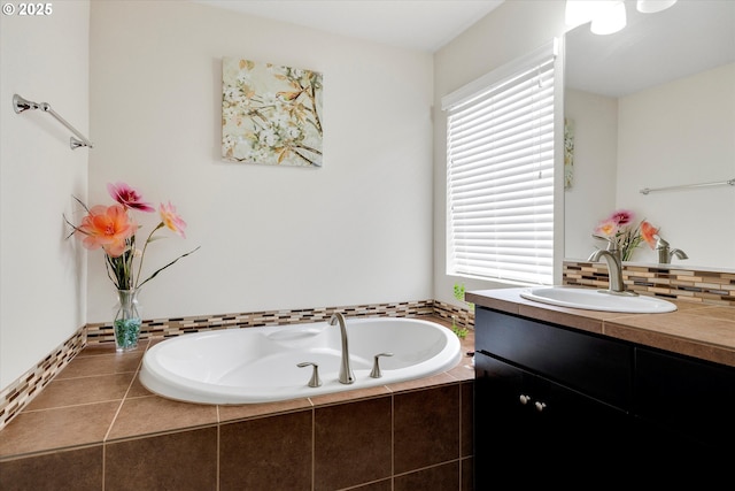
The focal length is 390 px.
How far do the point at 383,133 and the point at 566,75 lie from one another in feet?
3.98

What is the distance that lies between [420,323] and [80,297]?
185 cm

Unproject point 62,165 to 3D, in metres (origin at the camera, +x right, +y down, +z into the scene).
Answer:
(-1.34, -0.35, 1.73)

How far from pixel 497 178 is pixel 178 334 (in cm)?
206

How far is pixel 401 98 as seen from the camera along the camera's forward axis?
2799mm

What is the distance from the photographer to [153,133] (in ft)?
7.23

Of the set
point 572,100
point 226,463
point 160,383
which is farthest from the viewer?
point 572,100

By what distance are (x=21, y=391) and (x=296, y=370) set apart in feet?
3.99

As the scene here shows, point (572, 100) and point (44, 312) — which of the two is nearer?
point (44, 312)

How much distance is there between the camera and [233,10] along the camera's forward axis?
2.34 meters

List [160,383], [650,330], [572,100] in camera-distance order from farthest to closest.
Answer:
[572,100], [160,383], [650,330]

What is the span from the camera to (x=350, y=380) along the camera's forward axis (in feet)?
4.97

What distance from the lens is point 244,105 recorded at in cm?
233

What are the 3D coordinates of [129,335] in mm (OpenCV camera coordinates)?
(-1219, 458, 2014)

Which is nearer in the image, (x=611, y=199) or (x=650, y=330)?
(x=650, y=330)

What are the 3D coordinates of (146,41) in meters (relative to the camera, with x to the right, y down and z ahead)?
(-1.23, -1.13, 2.19)

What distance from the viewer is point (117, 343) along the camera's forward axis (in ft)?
6.59

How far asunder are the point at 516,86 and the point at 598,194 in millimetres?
810

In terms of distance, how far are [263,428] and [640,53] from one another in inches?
79.3

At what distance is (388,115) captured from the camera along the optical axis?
9.05 feet

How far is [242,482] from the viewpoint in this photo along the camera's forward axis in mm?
1273

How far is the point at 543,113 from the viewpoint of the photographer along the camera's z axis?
201cm
